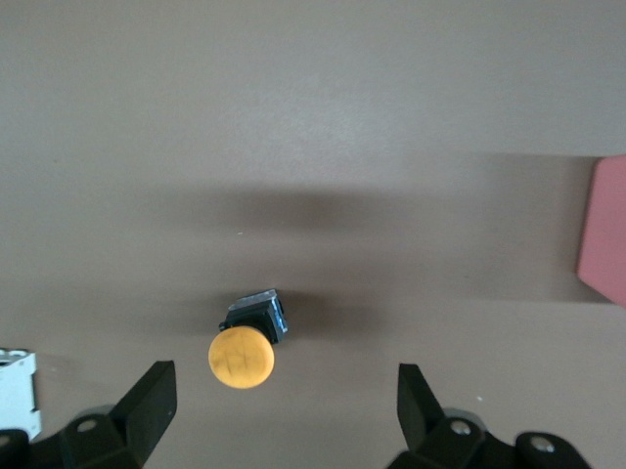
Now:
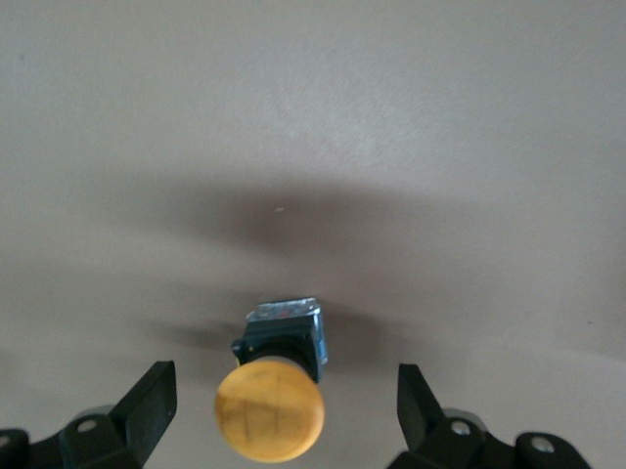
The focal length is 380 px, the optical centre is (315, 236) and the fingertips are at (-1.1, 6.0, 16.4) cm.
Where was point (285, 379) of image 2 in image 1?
[246, 335]
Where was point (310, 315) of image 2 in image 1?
[269, 300]
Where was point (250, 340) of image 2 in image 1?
[230, 321]
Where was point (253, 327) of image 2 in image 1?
[232, 313]
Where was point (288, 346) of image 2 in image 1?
[253, 321]
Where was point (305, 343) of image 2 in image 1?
[265, 318]
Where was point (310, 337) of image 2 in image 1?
[268, 313]
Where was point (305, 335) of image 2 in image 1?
[264, 312]
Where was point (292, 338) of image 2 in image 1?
[256, 315]
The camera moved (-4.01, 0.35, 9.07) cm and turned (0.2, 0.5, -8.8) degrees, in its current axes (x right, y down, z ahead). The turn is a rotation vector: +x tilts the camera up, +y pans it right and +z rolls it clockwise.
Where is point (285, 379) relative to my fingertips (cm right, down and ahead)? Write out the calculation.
Match in image 1: (246, 335)
Lens distortion: small
Without the rotation = (246, 335) rotated by (-0.2, -0.5, 8.8) degrees = (228, 325)
Parallax in x = 228 - 285 = -57 px
Pixels from centre = 228 - 315 = -87 px
Depth = (focal length × move right - pixels from centre × move ahead) / parallax = (380 × (-4.01) - (-87) × 9.07) / (-57) = (-1523.8 - (-789.09)) / (-57) = -734.71 / (-57) = 12.9 cm
Right of the camera = (x - centre x) × depth / focal length = (285 - 315) × 12.9 / 380 = -1.0 cm
Down from the camera = (y - centre y) × depth / focal length = (379 - 236) × 12.9 / 380 = 4.9 cm
From the fingertips = (right, down, depth) - fingertips = (-1.0, 4.9, 12.9) - (-1.1, 6.0, 16.4) = (0.1, -1.1, -3.5) cm
Between the fingers? maybe
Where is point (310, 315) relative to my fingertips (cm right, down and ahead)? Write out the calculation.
Match in image 1: (269, 300)
Lens distortion: small
Without the rotation = (269, 300) rotated by (-0.2, -0.5, 8.8) degrees = (256, 293)
Parallax in x = 256 - 310 = -54 px
Pixels from centre = 256 - 315 = -59 px
Depth = (focal length × move right - pixels from centre × move ahead) / parallax = (380 × (-4.01) - (-59) × 9.07) / (-54) = (-1523.8 - (-535.13)) / (-54) = -988.67 / (-54) = 18.3 cm
Right of the camera = (x - centre x) × depth / focal length = (310 - 315) × 18.3 / 380 = -0.2 cm
Down from the camera = (y - centre y) × depth / focal length = (315 - 236) × 18.3 / 380 = 3.8 cm
From the fingertips = (right, down, depth) - fingertips = (-0.2, 3.8, 18.3) - (-1.1, 6.0, 16.4) = (0.9, -2.2, 1.9) cm
Between the fingers? no
